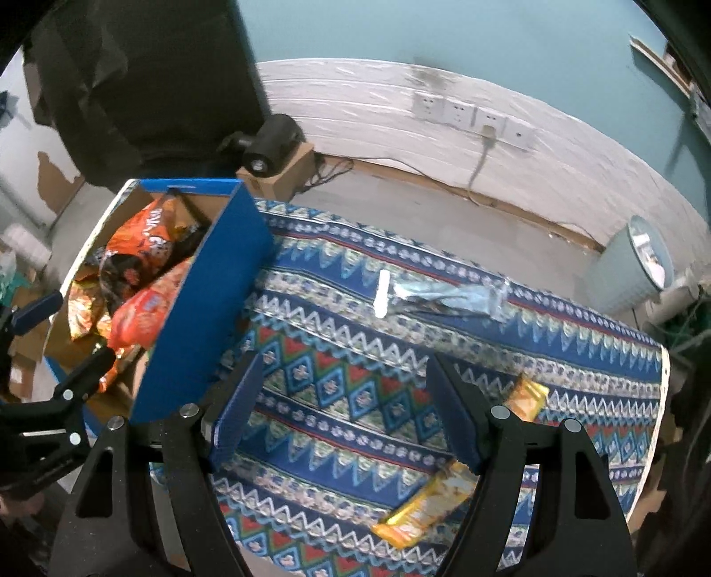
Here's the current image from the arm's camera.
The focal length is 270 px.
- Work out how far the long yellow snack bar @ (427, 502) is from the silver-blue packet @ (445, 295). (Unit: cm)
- approx. 20.5 cm
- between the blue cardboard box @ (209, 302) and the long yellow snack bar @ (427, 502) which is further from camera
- the blue cardboard box
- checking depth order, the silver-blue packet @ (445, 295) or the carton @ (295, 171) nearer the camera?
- the silver-blue packet
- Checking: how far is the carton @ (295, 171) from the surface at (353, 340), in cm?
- approx. 72.1 cm
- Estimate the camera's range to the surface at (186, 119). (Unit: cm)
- approx. 53.8 cm
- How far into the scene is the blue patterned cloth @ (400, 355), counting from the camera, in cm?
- approx. 27.6 cm
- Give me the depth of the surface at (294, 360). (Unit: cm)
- approx. 27.0 cm
